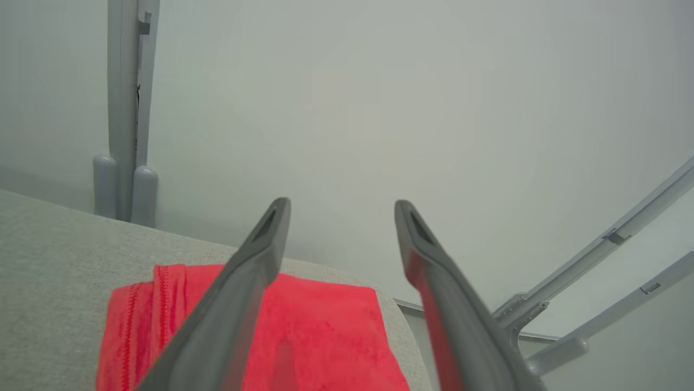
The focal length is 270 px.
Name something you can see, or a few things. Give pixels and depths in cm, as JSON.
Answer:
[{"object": "garment", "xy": [304, 332], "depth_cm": 20.0}]

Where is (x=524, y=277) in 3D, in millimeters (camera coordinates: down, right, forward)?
(256, 540, 781)

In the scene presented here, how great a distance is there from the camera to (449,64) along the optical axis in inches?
17.09

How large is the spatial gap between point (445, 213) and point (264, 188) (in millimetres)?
410

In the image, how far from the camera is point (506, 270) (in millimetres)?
756

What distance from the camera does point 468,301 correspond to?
6.6 cm

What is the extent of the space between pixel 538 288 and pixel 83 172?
3.782ft

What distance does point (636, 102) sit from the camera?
0.477 metres

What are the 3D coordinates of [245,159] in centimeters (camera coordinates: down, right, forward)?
(-6.2, -18.9, 50.3)

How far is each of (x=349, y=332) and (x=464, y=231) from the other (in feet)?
1.727

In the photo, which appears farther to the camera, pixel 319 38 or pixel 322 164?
pixel 322 164

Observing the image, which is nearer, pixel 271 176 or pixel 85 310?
pixel 85 310

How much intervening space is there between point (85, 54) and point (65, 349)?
17.12 inches

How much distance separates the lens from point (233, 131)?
0.471m

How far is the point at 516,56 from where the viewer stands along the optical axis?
42.9 centimetres

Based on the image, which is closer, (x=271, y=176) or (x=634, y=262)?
(x=271, y=176)

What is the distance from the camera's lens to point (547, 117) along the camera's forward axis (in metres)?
0.490

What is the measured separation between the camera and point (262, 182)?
21.07 inches
